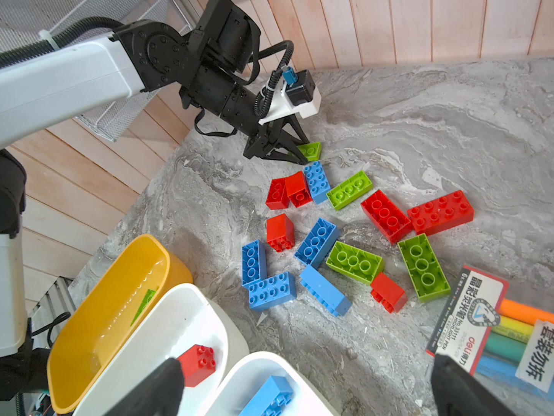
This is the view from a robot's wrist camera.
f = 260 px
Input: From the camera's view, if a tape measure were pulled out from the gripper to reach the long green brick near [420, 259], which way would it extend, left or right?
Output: right
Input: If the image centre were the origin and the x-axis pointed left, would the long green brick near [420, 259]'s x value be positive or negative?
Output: negative
